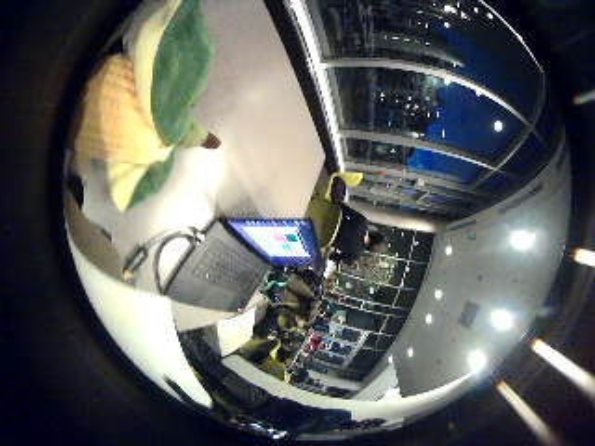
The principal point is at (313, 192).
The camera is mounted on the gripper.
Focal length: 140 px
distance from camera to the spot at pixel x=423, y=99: 1.62 m
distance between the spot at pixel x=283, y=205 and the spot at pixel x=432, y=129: 2.56 m
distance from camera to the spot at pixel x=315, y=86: 1.40 m
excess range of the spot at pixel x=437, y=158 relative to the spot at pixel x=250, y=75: 1.77 m
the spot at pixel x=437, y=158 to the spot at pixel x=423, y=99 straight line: 1.14 m
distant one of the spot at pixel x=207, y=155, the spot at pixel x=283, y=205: the spot at pixel x=283, y=205
